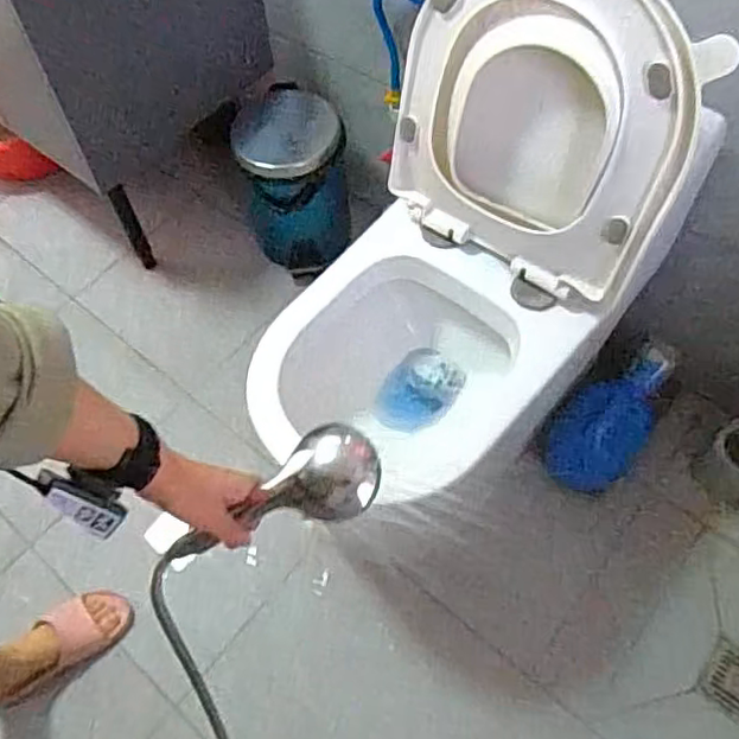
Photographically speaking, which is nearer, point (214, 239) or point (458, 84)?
point (458, 84)

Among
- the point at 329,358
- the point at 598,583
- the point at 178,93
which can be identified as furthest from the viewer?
the point at 178,93

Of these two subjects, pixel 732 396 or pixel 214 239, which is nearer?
pixel 732 396

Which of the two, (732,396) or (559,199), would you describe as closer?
(559,199)

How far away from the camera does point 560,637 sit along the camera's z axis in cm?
126.3

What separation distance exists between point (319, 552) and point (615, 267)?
2.349ft

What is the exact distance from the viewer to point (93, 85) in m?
1.503

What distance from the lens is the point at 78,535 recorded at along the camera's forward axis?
4.366ft

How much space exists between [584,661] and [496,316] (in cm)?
58.2

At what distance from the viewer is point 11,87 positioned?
4.570 feet

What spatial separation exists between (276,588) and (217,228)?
80.2 centimetres

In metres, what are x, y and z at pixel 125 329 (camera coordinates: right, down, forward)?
(-0.557, -0.093, 1.631)

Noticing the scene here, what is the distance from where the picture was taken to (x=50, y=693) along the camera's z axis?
1186 mm

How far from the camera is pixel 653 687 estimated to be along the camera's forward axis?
1.226m

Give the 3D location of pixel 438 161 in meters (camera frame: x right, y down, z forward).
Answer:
(0.098, -0.300, 1.040)

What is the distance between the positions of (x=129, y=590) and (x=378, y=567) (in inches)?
17.21

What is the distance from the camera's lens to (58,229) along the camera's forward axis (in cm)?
170.3

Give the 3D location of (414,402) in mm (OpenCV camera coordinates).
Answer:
(72, 52, 1223)

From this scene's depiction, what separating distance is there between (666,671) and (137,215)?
4.520ft

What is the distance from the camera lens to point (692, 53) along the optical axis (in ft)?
2.439

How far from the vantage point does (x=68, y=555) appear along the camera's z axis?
4.281 ft

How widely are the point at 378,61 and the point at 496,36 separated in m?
0.484

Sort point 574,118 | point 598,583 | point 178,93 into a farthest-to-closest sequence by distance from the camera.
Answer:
point 178,93 > point 598,583 > point 574,118
